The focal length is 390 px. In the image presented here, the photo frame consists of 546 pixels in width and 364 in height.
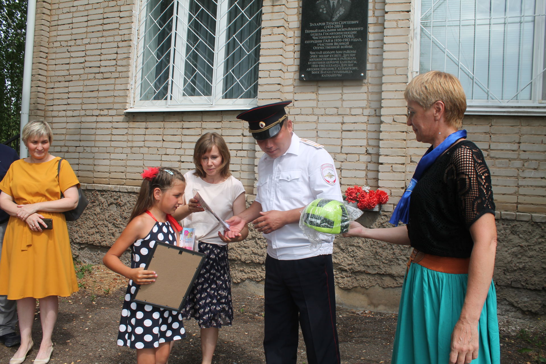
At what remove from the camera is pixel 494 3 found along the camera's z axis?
4227mm

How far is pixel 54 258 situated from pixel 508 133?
172 inches

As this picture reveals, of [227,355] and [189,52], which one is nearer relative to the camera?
[227,355]

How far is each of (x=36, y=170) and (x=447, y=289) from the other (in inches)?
122

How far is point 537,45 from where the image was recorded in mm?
4086

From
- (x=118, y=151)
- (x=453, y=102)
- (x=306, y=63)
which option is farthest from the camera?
(x=118, y=151)

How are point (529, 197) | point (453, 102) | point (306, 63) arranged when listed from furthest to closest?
point (306, 63), point (529, 197), point (453, 102)

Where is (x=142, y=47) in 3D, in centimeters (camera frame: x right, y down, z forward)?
(-183, -189, 557)

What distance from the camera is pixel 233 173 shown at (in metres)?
4.93

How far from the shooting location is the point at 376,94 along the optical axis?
4.44 meters

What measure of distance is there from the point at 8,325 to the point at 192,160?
2612mm

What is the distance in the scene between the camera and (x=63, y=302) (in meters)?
4.52

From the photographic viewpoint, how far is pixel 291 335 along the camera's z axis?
95.6 inches

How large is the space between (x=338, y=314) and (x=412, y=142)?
2.02 m

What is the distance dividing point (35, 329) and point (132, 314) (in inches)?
84.2

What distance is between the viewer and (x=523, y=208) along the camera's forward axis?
391cm

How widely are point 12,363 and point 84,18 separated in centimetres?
464

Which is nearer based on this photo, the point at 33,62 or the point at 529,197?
the point at 529,197

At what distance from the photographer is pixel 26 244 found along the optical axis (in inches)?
121

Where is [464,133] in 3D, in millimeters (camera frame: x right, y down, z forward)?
(776, -195, 1597)

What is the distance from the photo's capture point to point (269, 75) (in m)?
4.71

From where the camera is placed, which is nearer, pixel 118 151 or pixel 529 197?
pixel 529 197

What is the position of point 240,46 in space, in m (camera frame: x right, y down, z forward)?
(-0.44, -1.80, 5.23)
